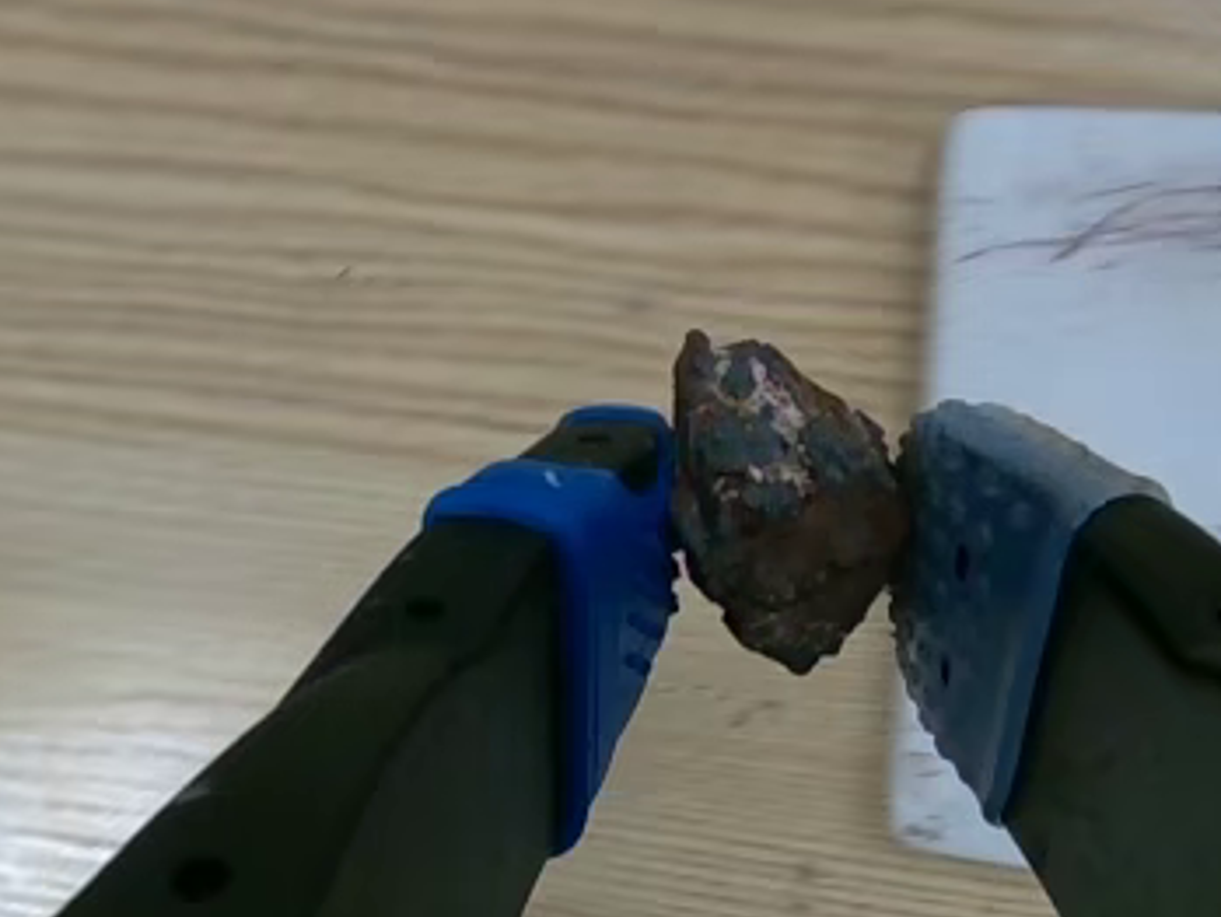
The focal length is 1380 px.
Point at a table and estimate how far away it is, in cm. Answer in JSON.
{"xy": [68, 75], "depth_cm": 21.5}
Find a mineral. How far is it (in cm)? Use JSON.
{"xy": [781, 502], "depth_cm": 12.5}
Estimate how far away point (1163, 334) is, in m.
0.173
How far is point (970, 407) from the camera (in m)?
0.134
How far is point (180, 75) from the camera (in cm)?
21.1
